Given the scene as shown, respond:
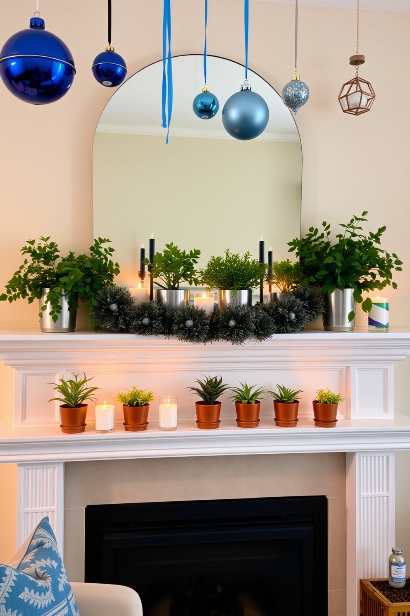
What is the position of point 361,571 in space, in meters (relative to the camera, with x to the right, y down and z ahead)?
(0.59, 0.98, 1.77)

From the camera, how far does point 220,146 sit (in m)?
1.83

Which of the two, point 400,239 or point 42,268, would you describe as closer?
point 42,268

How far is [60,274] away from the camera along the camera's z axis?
1636mm

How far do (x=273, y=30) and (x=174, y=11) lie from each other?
0.40 meters

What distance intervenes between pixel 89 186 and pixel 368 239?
1117 mm

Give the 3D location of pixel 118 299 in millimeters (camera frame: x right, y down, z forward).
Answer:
(-291, -30, 1595)

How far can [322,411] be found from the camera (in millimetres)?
1703

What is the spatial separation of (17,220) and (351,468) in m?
1.58

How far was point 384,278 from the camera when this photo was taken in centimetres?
196

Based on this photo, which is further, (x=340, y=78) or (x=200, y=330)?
(x=340, y=78)

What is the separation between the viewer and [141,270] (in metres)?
1.78

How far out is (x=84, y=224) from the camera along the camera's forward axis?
5.92ft

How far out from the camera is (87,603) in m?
1.20

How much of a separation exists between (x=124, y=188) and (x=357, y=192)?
0.95 meters

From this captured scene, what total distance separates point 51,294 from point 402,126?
157 centimetres

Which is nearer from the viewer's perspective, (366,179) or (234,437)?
(234,437)

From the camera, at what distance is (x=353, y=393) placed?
180 centimetres

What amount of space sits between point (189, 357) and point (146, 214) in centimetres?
56

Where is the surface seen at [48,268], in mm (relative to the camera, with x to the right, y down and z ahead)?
(-556, -139, 1679)

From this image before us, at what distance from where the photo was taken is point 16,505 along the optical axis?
64.4 inches
